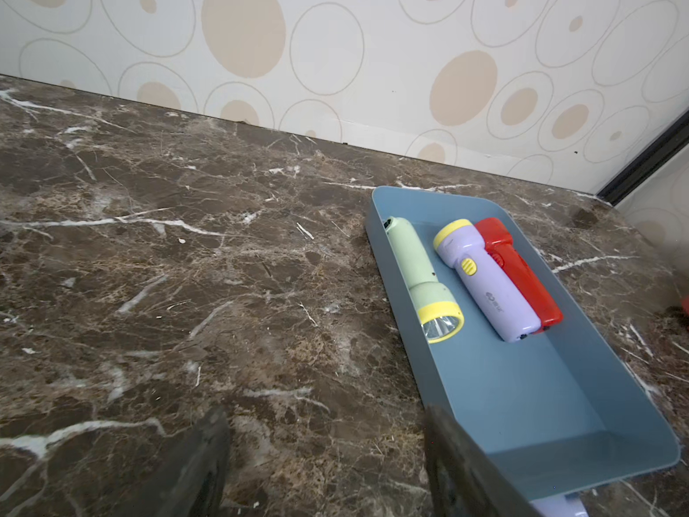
The left/right gap between the gripper fingers and the pale green flashlight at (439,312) measures 90 millimetres to the right.
The along-axis distance from the fingertips to the blue-grey storage box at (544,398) works out to 116 millimetres.
With the gripper as reference, the blue-grey storage box sits to the right.
The approach-axis offset between the TCP and the pale green flashlight is 127 millimetres.
